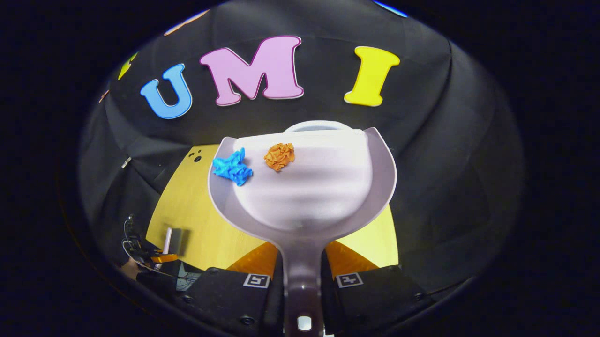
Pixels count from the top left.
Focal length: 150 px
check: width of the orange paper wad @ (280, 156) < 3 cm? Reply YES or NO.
NO.
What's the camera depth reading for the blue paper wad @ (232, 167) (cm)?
The blue paper wad @ (232, 167) sits 16.9 cm from the camera.
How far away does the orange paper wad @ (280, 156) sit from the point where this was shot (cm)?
Looking through the camera, the orange paper wad @ (280, 156) is about 18.2 cm away.
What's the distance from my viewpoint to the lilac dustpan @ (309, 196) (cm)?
The range from the camera to the lilac dustpan @ (309, 196) is 16.4 cm.
